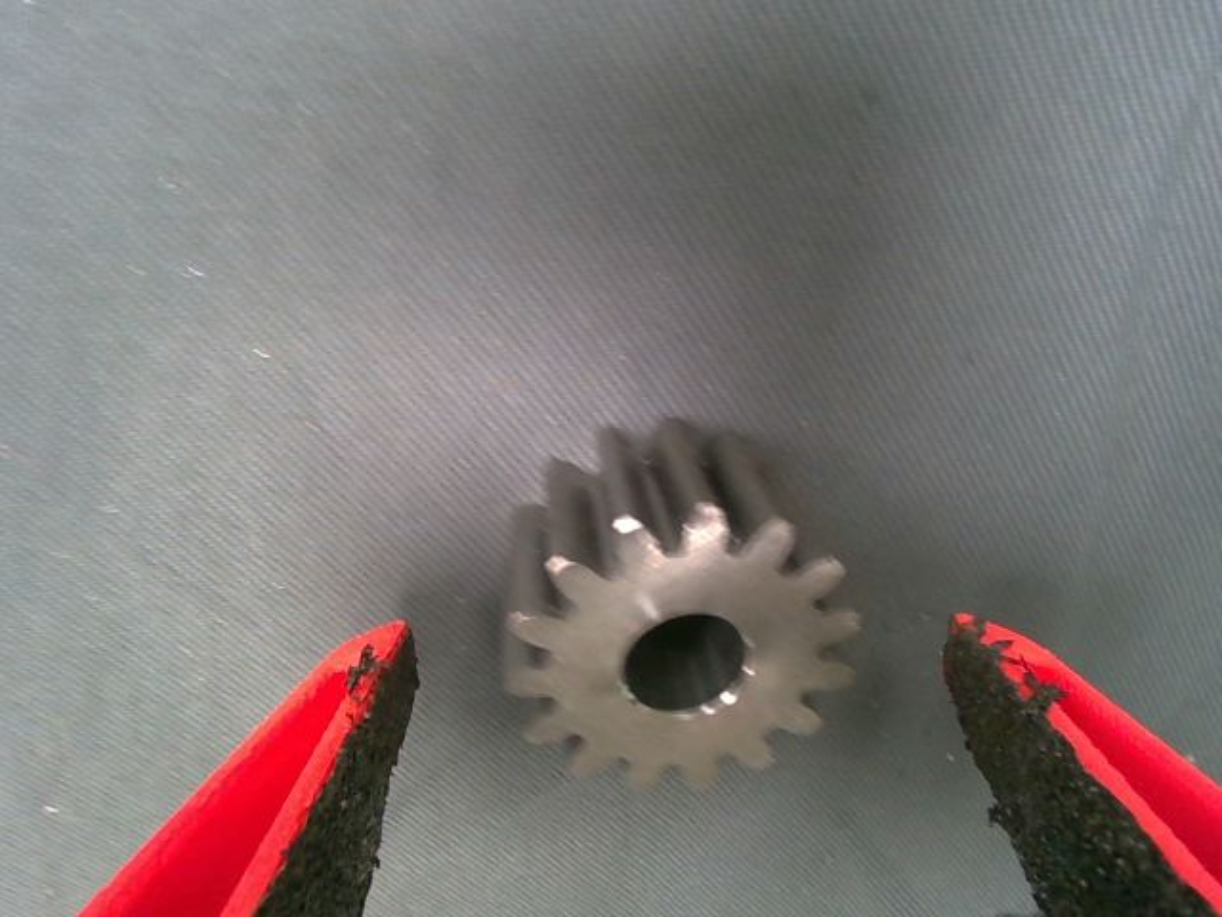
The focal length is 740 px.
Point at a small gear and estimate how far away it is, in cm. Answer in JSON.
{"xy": [634, 654], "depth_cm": 9.4}
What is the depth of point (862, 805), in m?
0.141
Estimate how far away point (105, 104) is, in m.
0.078
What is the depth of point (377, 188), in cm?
8.5
